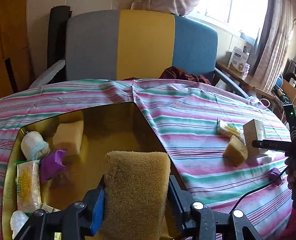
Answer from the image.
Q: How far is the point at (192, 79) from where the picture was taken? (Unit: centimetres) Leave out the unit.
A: 70.7
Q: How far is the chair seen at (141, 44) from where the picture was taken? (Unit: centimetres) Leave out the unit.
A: 85.4
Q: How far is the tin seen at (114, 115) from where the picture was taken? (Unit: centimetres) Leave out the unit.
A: 31.0
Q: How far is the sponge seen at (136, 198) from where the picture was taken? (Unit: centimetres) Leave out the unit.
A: 8.5
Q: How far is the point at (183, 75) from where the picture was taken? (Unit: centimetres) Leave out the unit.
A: 71.3
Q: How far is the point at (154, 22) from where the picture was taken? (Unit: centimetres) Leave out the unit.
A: 80.0
